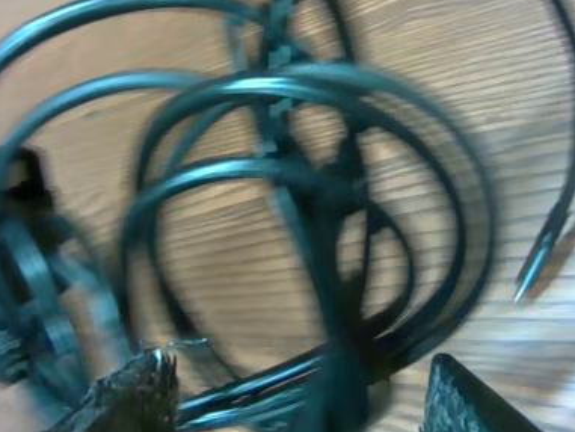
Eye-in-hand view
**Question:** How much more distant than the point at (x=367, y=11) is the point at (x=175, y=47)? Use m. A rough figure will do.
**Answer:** Approx. 0.13 meters

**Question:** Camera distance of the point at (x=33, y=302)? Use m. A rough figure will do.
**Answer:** Approx. 0.15 meters

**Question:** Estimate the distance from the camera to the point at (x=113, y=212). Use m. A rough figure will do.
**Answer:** Approx. 0.43 meters

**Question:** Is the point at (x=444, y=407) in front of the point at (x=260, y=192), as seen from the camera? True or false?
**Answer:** True

